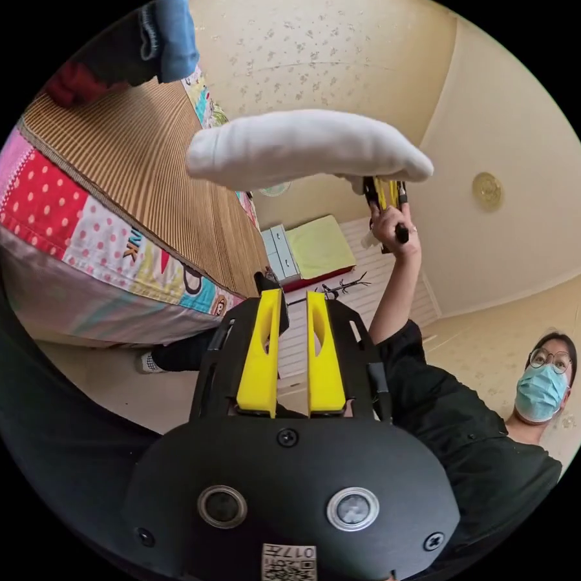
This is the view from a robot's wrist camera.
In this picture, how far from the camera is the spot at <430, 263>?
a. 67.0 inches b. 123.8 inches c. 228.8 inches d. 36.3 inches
b
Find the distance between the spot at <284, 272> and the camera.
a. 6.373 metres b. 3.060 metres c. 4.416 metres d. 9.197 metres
b
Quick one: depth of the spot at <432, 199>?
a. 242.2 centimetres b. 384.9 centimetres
a
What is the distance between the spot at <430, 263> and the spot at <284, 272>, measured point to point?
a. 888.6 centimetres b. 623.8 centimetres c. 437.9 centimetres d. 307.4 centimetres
d
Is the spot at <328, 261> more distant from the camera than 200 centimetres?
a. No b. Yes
b
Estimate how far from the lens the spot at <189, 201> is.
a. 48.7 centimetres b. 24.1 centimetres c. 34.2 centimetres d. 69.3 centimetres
a
